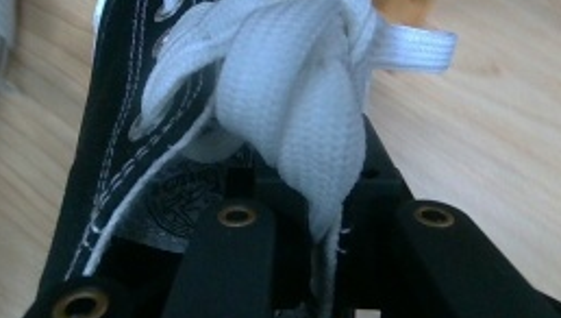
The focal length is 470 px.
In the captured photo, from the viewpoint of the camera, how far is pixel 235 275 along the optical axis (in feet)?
0.202

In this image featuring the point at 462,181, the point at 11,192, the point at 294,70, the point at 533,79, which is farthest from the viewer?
the point at 533,79

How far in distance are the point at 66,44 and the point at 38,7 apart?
2.2 centimetres

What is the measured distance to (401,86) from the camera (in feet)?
0.713

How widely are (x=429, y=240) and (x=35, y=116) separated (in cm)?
16.5

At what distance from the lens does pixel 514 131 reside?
222 millimetres

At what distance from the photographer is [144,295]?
0.062m

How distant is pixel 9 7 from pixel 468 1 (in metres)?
0.213

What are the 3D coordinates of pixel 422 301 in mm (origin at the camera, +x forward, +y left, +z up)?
(64, -18, -18)

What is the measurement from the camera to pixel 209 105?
0.085 meters

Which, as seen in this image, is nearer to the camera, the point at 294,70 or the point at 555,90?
the point at 294,70

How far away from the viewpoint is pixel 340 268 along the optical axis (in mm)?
80

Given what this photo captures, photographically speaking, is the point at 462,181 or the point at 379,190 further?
the point at 462,181

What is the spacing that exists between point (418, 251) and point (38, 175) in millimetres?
155

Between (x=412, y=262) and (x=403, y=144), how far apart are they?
0.482ft

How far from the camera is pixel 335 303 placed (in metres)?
0.079

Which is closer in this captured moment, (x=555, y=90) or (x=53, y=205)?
(x=53, y=205)

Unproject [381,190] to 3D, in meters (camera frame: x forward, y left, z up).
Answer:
(0.082, -0.017, -0.005)

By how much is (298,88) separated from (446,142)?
153 millimetres

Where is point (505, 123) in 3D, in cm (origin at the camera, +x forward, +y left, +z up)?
(22.2, -10.4, 1.7)

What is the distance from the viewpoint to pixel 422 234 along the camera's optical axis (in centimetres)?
7.1

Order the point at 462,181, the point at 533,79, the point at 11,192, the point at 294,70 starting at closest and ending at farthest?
the point at 294,70
the point at 11,192
the point at 462,181
the point at 533,79

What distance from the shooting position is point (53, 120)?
0.599 feet
